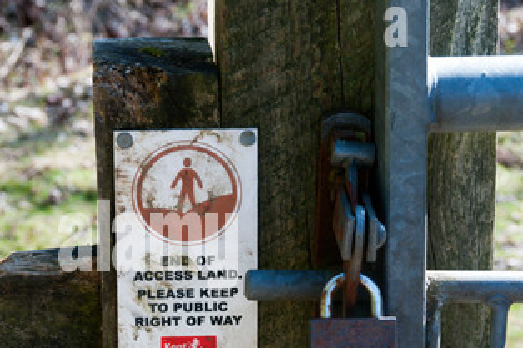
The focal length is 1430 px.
Looking through the camera, the white sign with red border near 185,248 is about 100 centimeters away.
A straight line from the white sign with red border near 185,248 to the padlock shackle near 338,283 would be 12 centimeters long.
The distance from the camera to the padlock shackle is 93 centimeters.
Measured from the camera, the metal bracket is 94 centimeters away.
As far as I can tell, the surface at 265,240 is 100 centimeters from the camera.
The surface at 265,240 and the metal bracket near 347,200 are 9 centimeters apart.
The camera is separated from the surface at 175,210 by 99 centimeters.
The picture puts the surface at 388,4 at a depth of 91 centimeters.
